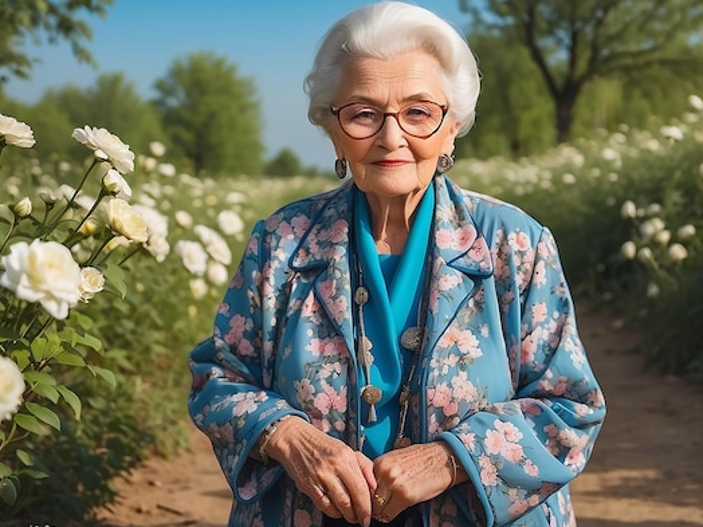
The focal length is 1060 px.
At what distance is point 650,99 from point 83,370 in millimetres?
31539

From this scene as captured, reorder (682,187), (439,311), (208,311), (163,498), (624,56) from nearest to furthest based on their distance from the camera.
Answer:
(439,311) < (163,498) < (208,311) < (682,187) < (624,56)

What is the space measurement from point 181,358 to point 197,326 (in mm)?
387

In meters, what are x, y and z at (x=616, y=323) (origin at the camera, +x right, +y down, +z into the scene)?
(2.10, 0.48, 8.40)

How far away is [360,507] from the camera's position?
84.9 inches

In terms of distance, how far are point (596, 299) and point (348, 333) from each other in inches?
280

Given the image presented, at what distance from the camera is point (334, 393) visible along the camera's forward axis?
7.51 ft

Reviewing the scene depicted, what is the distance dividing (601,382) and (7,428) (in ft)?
13.8

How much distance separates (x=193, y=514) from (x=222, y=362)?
2.30m

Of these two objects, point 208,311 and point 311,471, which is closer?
point 311,471

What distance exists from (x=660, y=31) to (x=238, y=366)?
109 feet

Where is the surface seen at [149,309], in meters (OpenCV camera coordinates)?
(-1.01, 0.23, 5.33)

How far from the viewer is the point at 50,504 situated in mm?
3797

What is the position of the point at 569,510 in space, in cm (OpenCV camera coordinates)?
(51, 57, 247)

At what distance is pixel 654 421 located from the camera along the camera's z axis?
5.80m

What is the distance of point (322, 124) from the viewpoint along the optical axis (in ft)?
8.17

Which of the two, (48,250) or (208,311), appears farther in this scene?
(208,311)

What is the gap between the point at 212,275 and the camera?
17.5 feet

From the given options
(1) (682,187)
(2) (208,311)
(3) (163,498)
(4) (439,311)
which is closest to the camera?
(4) (439,311)

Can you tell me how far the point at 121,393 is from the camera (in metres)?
4.78

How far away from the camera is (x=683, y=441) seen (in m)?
5.42

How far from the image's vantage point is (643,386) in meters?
6.53

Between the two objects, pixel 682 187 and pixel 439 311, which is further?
pixel 682 187
